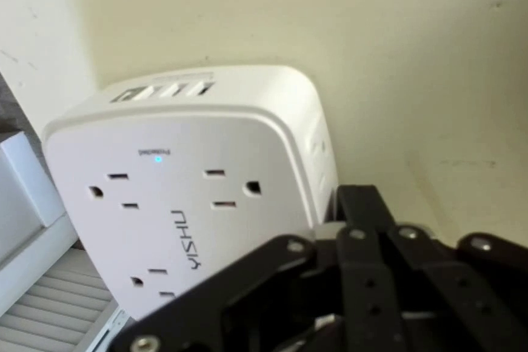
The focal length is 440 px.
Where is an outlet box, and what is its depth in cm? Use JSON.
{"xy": [190, 155], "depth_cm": 14.7}
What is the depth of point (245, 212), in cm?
15.4
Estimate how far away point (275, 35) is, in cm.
16.1
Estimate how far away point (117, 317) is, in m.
1.145
